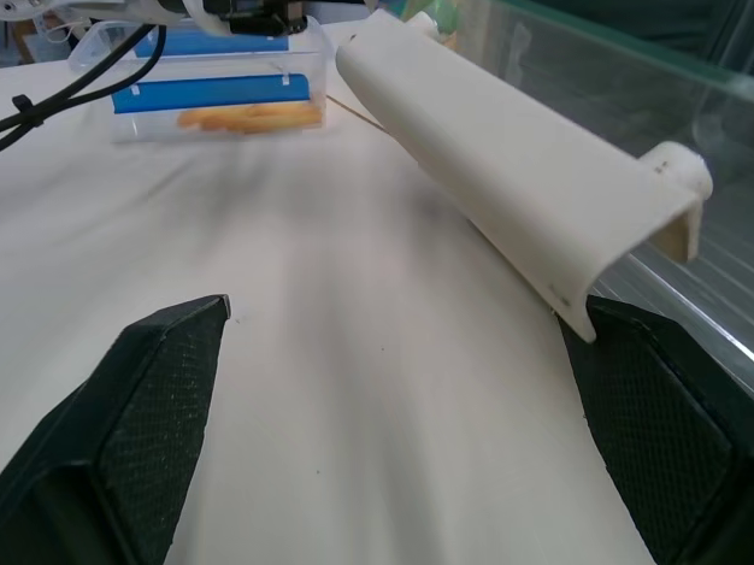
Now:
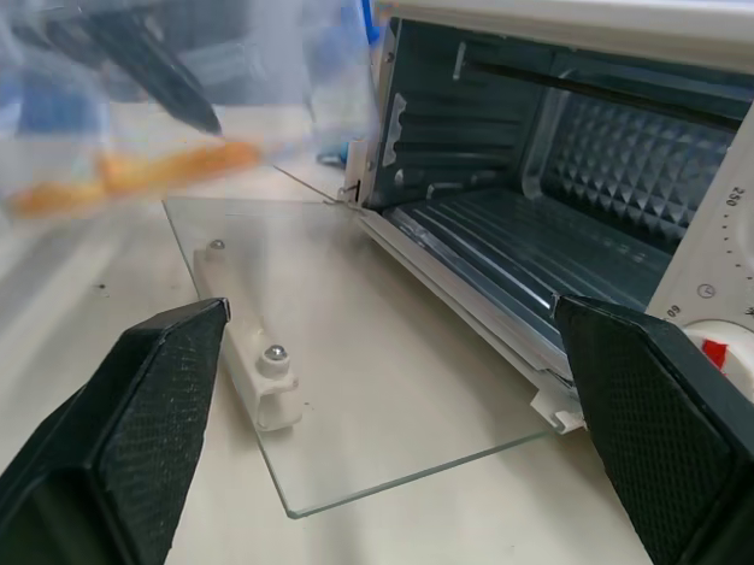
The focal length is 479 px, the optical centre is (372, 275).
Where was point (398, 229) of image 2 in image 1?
hidden
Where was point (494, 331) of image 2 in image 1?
hidden
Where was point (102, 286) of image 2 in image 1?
hidden
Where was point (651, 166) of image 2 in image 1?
out of view
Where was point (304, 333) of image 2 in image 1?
[410, 386]
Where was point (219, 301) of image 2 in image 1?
on the gripper
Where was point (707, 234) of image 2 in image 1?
out of view
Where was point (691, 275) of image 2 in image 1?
out of view
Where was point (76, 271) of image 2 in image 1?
[137, 294]
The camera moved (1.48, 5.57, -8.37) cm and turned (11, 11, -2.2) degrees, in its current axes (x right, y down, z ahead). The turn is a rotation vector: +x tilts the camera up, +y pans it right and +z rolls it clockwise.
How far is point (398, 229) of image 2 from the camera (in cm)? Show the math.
Same point in image 1: hidden, so can't triangulate
Depth ≈ 36.9 cm
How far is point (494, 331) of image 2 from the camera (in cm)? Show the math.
Same point in image 1: hidden, so can't triangulate
Depth ≈ 26.9 cm
